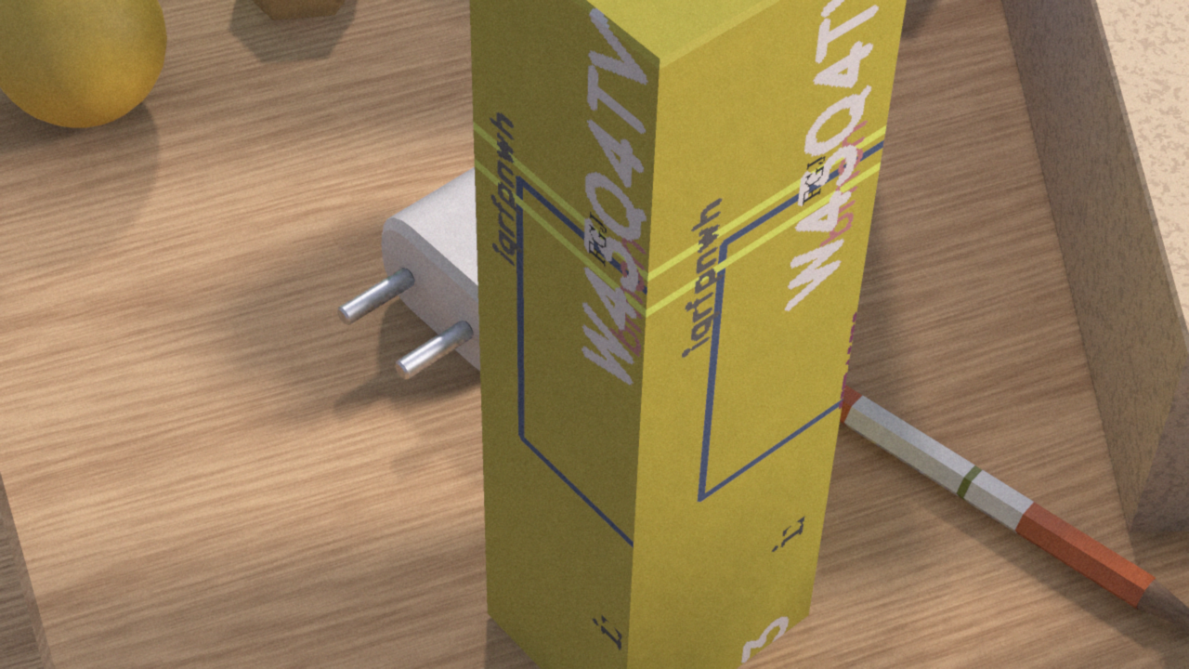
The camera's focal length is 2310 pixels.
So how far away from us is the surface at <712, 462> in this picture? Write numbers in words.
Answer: Thirty-seven centimetres.
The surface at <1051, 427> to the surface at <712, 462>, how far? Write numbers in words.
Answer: Thirteen centimetres.
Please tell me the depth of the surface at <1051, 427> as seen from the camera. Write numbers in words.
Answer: Forty-seven centimetres.
